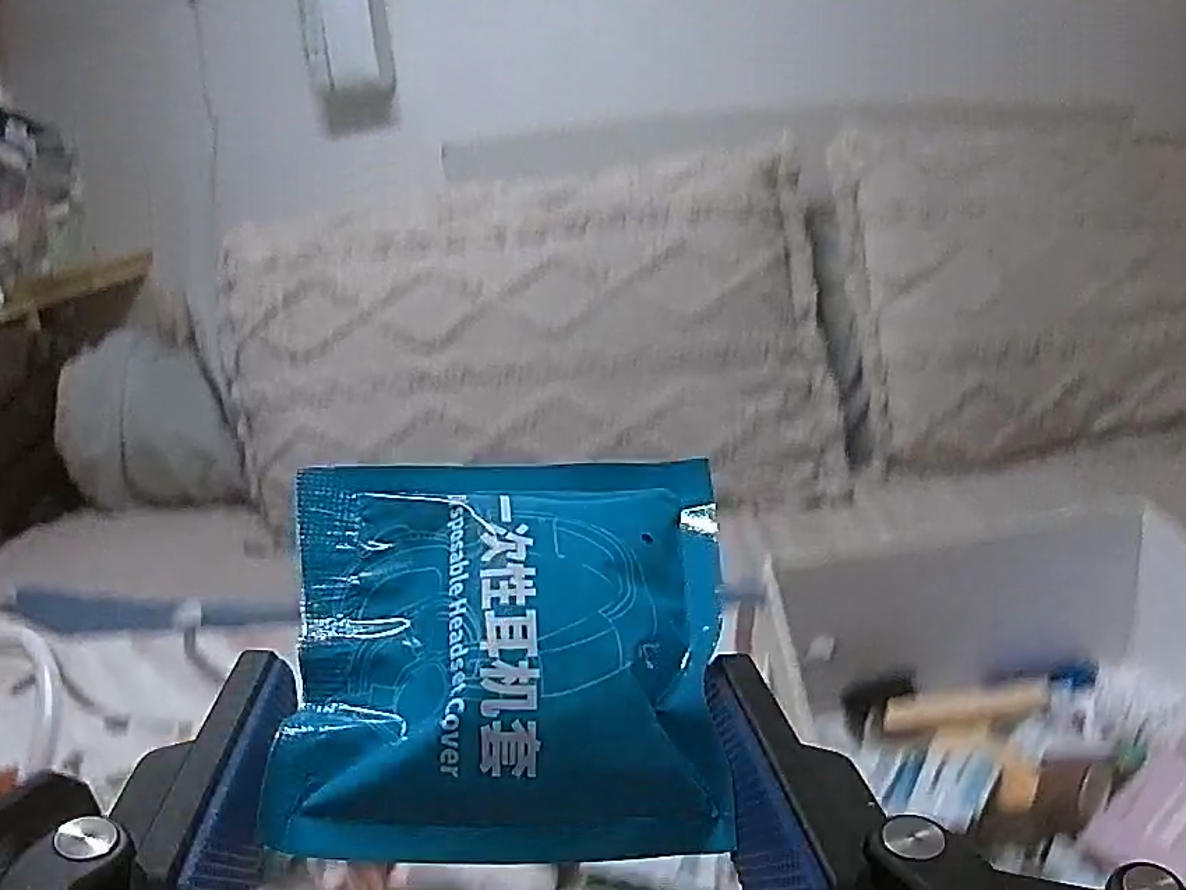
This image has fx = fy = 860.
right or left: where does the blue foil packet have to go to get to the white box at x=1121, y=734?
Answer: right
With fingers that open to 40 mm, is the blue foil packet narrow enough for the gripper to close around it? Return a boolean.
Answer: false
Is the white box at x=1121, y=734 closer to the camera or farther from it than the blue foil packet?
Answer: farther
